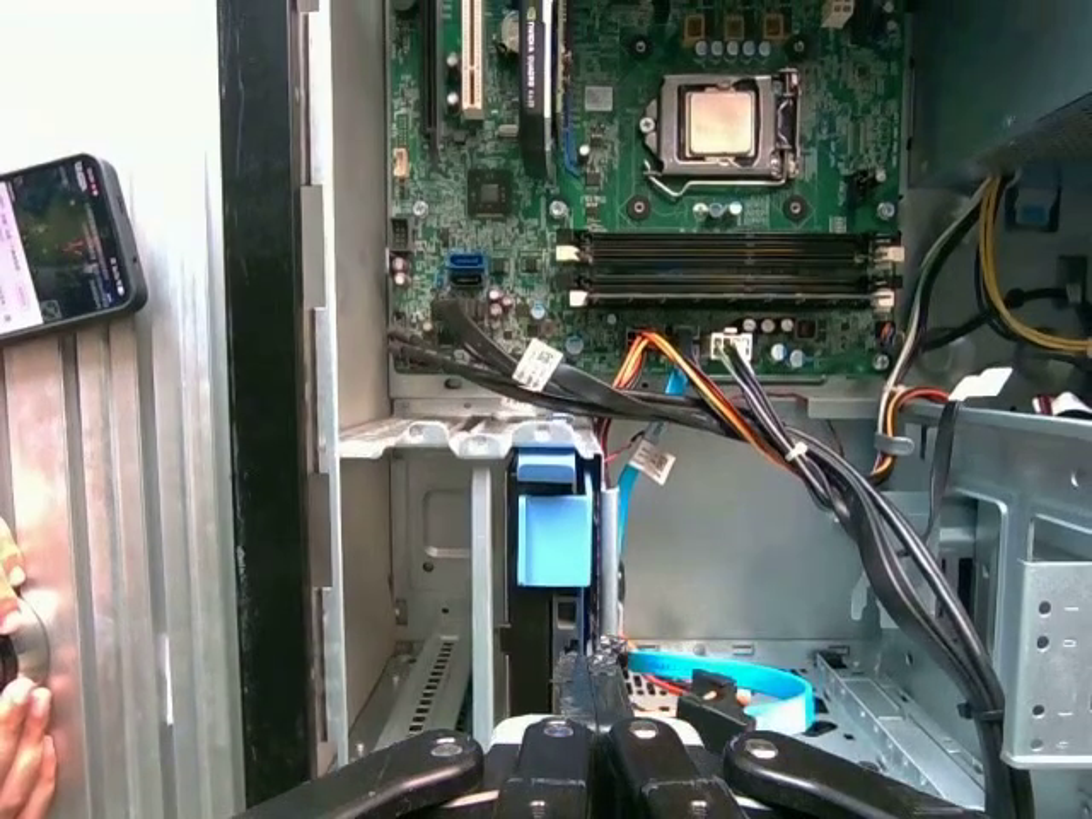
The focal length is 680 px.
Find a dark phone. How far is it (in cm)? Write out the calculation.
Location: (65, 239)
Opposite edges: (37, 166), (76, 323)
Span in the image = √((76 − 37)² + (323 − 166)²) = 162 px
Physical span ≈ 7.8 cm
Distance from the camera = focal length × physical span / span in the image = 680 × 7.8 / 162 = 32.7 cm
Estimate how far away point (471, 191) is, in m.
0.32
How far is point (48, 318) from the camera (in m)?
0.34
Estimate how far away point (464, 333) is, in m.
0.27
